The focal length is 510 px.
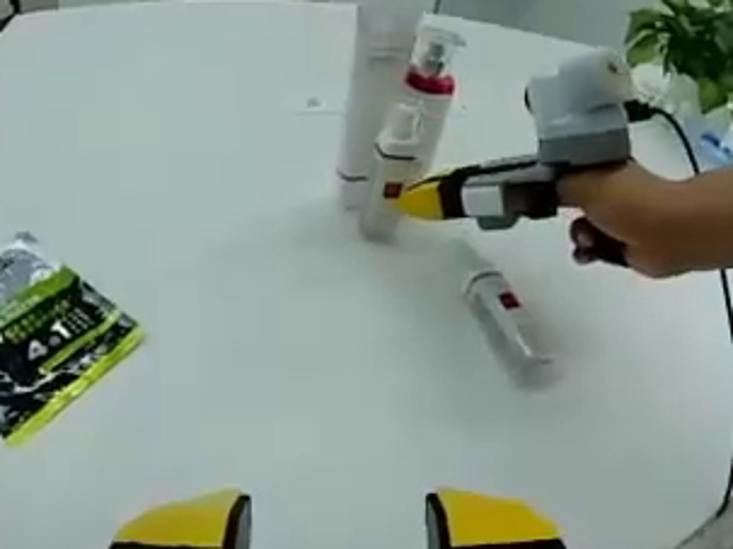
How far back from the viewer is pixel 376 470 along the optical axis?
275 mm

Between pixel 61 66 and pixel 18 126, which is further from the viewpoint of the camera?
pixel 61 66

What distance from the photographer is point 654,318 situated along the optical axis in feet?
1.416

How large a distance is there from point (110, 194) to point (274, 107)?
0.250 m

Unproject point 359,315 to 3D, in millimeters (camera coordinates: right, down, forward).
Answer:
(-5, 29, 362)

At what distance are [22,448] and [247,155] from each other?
34.9 cm

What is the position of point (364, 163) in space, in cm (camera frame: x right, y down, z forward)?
(-0.1, -9.2, 41.7)

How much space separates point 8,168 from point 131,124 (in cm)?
14.8

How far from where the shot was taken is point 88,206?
38.6 centimetres

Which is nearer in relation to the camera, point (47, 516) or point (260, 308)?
point (47, 516)

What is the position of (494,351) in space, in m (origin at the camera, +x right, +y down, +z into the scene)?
(0.093, 0.056, 0.361)

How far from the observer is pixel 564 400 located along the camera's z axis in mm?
339

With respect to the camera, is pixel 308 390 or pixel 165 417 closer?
pixel 165 417

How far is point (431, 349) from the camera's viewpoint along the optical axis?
35.1 cm

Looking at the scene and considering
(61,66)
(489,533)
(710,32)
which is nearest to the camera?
(489,533)

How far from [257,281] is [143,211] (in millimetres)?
126

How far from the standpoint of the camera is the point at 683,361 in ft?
1.295

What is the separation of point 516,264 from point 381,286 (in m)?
0.137

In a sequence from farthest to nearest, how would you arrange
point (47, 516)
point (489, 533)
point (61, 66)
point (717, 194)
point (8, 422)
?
point (61, 66) → point (717, 194) → point (8, 422) → point (47, 516) → point (489, 533)

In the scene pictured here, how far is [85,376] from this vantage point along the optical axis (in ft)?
0.893

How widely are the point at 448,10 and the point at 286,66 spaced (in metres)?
3.242

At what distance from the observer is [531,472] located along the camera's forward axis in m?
0.290

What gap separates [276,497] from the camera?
0.250 metres
